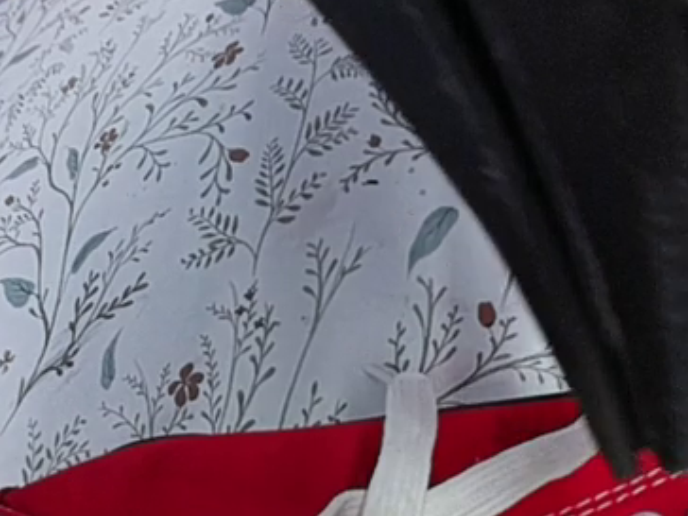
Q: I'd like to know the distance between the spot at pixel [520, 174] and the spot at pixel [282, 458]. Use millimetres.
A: 98 mm.
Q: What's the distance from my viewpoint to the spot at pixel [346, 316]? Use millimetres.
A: 198 mm.
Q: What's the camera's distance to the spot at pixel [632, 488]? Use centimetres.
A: 11.3 cm.
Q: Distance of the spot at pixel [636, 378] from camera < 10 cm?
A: Yes.
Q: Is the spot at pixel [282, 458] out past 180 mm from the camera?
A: No.
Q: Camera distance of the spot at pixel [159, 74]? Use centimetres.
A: 32.7 cm.
